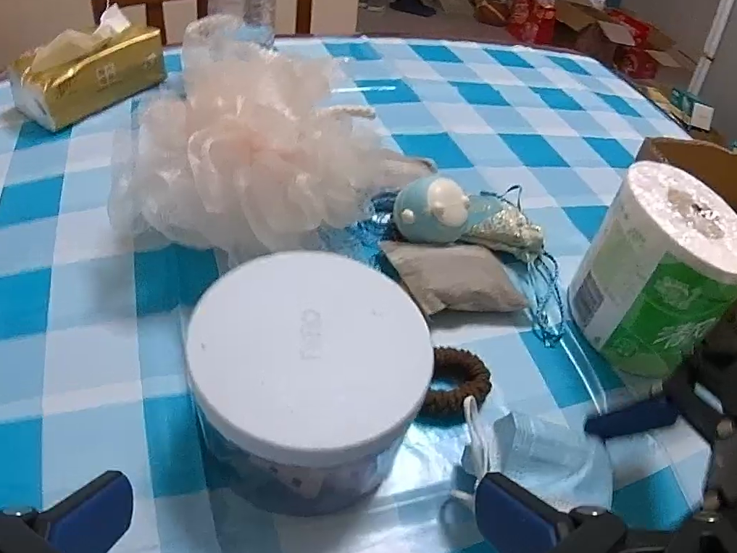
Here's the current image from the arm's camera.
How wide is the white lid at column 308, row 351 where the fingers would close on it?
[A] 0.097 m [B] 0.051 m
[A] 0.097 m
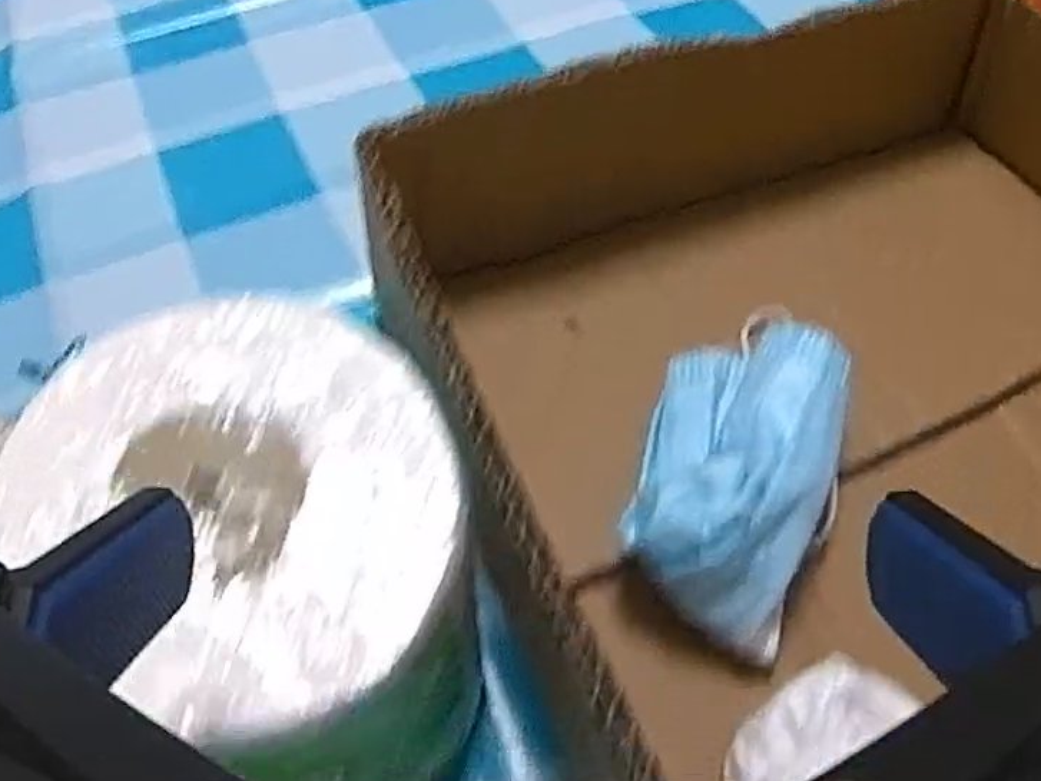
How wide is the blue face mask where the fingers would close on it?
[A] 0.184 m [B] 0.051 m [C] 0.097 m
[B] 0.051 m
